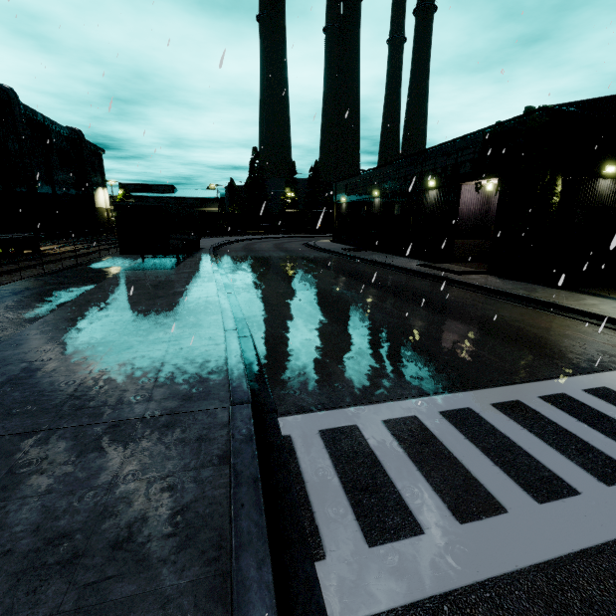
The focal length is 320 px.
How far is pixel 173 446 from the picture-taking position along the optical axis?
4151 millimetres

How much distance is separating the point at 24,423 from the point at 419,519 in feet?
17.7

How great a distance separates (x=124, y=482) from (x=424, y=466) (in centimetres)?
363

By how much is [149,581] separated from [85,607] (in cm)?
44

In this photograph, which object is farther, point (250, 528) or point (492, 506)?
point (492, 506)

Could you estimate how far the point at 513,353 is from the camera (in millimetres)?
7757

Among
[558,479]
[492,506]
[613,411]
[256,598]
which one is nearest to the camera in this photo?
[256,598]

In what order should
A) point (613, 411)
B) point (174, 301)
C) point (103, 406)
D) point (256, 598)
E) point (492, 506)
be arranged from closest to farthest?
point (256, 598) → point (492, 506) → point (103, 406) → point (613, 411) → point (174, 301)

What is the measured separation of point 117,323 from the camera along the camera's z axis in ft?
29.3

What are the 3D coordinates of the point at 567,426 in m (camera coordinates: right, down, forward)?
(4.12, 1.88, 5.01)

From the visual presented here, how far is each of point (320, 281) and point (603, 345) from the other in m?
11.5

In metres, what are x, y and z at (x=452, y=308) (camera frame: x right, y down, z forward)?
(5.41, 0.00, 11.86)

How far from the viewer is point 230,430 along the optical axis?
4.44 meters

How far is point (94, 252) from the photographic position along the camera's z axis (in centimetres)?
2681

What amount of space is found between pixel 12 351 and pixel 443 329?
10.8m

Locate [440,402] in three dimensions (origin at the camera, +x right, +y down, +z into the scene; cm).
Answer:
(236, 168, 566)

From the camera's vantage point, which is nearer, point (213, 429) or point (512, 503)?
point (512, 503)

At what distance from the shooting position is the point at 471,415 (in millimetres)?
5284

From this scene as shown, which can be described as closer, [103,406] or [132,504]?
[132,504]

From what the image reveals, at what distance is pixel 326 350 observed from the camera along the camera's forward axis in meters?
7.87

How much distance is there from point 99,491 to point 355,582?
2787mm

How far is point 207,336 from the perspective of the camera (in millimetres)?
8000

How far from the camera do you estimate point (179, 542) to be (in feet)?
9.58
